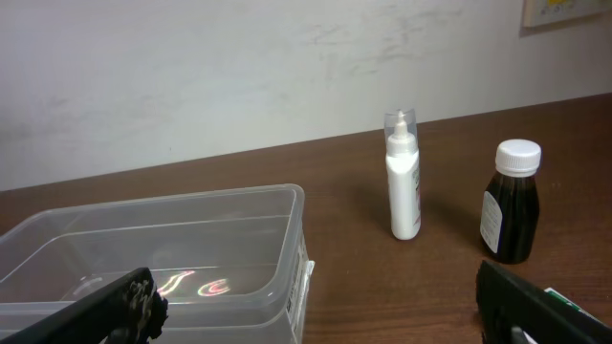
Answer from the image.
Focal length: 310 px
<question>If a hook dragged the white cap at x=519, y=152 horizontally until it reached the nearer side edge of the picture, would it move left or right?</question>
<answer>right</answer>
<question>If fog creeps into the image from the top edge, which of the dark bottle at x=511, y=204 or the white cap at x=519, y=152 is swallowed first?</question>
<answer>the white cap</answer>
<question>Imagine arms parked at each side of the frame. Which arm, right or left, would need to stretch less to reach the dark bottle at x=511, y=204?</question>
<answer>right</answer>
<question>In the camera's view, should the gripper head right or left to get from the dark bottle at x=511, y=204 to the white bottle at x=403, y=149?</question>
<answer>left</answer>
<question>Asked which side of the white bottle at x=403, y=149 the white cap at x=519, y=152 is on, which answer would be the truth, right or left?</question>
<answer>right</answer>
